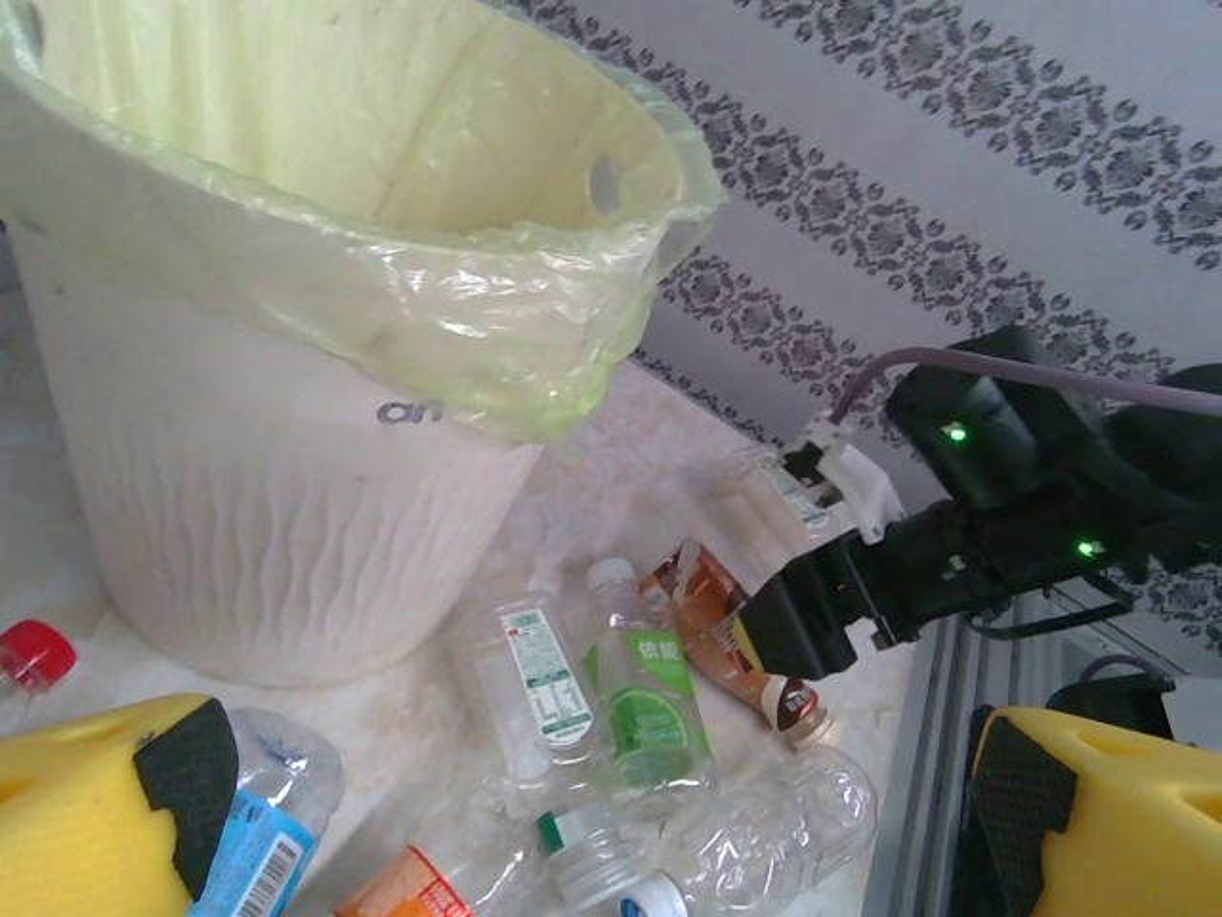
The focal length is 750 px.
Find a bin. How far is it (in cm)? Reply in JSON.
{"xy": [346, 247], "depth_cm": 20.5}
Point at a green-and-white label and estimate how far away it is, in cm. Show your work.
Position in the image: (558, 702)
Endpoints: (514, 612), (575, 741)
Apparent size = √((575 − 514)² + (741 − 612)²) = 143 px
True size ≈ 7.7 cm
Distance = focal length × true size ÷ apparent size = 750 × 7.7 ÷ 143 = 40.4 cm
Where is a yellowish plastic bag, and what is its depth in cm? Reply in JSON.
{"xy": [417, 190], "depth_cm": 45.0}
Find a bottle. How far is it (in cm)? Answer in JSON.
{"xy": [291, 772], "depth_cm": 32.6}
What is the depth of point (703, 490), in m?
0.65
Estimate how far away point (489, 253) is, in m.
0.22
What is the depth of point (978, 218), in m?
0.62
